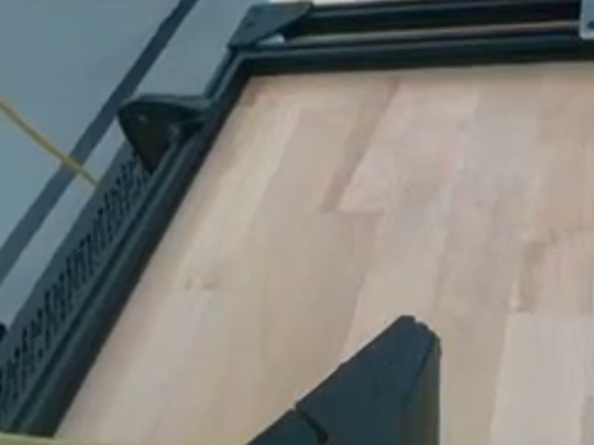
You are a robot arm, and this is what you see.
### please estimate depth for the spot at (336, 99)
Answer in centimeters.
63.0 cm

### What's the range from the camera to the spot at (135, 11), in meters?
2.776 m

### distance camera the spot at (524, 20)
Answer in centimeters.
60.8 cm

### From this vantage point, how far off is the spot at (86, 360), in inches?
20.4 in

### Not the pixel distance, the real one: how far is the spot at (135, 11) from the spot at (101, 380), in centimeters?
243.9 cm

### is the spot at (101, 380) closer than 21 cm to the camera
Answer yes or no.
No

